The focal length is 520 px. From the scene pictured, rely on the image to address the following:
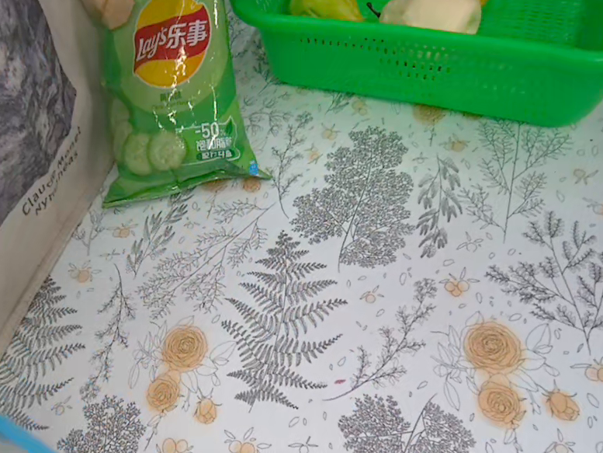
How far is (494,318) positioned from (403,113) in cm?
22.1

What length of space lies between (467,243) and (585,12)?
0.298 m

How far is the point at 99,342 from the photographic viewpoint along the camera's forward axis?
0.430 metres

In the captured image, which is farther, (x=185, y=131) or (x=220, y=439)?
(x=185, y=131)

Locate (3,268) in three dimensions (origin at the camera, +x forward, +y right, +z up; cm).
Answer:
(41.0, -25.8, -3.3)

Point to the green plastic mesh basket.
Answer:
[480, 72]

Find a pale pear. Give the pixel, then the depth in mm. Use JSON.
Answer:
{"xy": [432, 7], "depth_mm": 544}

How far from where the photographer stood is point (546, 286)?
456 mm

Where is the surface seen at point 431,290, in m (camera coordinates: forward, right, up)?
(0.455, 0.099, -0.052)

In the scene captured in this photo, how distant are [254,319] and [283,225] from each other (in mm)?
95

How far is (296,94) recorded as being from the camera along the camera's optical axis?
1.957 ft

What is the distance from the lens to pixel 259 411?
39.5 centimetres

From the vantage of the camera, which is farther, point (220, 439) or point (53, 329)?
point (53, 329)

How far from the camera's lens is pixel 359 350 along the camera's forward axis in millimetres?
425

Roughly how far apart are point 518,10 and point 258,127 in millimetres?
295

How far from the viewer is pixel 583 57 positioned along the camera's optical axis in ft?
1.496

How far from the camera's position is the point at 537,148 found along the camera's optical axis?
0.538 m

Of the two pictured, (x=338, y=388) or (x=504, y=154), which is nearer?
(x=338, y=388)

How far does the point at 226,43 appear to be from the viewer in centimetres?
48.2
